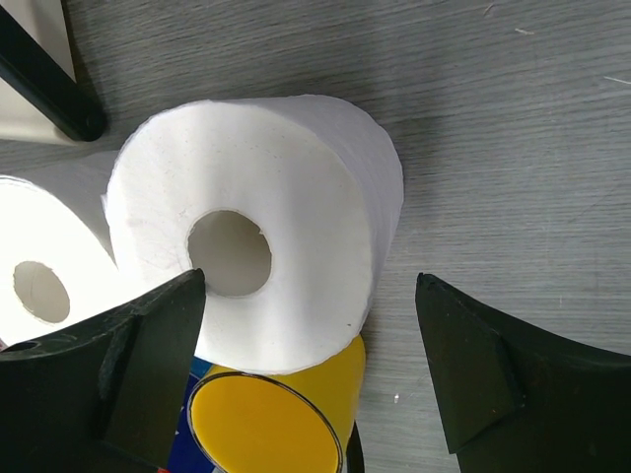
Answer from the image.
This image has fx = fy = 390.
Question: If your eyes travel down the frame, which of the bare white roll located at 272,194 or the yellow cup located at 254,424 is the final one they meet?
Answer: the yellow cup

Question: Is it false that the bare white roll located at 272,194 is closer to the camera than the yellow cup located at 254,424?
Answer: no

